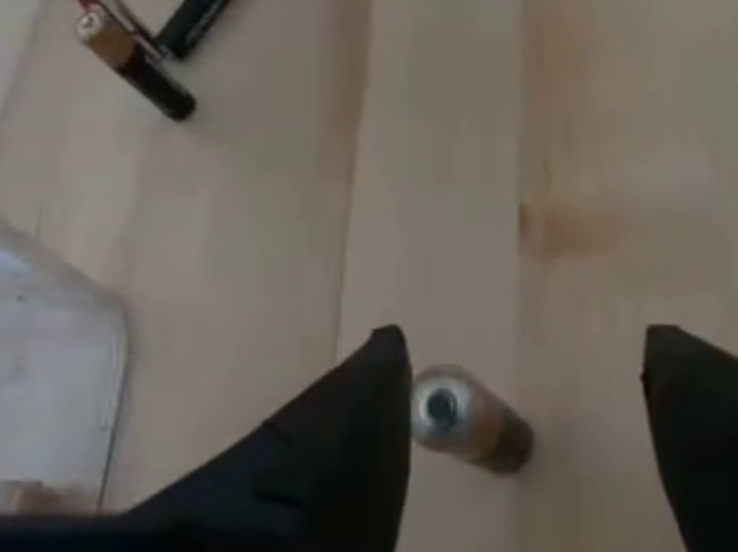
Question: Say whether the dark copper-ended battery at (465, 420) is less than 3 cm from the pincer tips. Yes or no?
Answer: Yes

